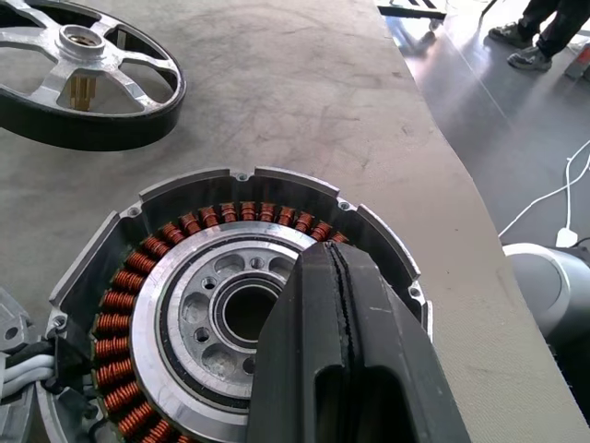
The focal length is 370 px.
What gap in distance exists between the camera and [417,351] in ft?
0.20

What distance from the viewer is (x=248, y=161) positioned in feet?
0.49

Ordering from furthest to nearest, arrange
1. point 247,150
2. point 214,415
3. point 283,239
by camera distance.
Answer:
1. point 247,150
2. point 283,239
3. point 214,415

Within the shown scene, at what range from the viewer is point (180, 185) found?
110mm

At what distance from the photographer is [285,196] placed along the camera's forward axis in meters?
0.12

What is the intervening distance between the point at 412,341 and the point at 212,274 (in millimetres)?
60

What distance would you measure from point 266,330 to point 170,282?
0.117 feet

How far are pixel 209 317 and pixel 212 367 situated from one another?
0.01 m

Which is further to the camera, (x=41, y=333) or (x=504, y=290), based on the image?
(x=504, y=290)

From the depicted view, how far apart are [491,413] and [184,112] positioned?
15.8 centimetres

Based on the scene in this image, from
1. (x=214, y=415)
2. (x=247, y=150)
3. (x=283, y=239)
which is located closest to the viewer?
(x=214, y=415)

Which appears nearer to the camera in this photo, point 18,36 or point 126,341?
point 126,341

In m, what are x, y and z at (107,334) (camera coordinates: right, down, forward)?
(-0.049, 0.028, 0.092)

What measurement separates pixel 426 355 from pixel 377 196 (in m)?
0.10

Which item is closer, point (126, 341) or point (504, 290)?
point (126, 341)

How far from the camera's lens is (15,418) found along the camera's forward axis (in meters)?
0.08

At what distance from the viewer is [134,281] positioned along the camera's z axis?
99 mm

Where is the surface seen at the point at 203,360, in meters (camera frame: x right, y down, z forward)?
(-0.024, 0.035, 0.091)

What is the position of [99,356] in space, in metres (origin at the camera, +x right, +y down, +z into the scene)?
(-0.049, 0.033, 0.088)

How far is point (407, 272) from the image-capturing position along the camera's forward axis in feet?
0.35

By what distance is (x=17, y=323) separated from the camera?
8.7 cm

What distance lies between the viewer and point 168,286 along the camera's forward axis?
97 mm

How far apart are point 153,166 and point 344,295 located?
0.10m
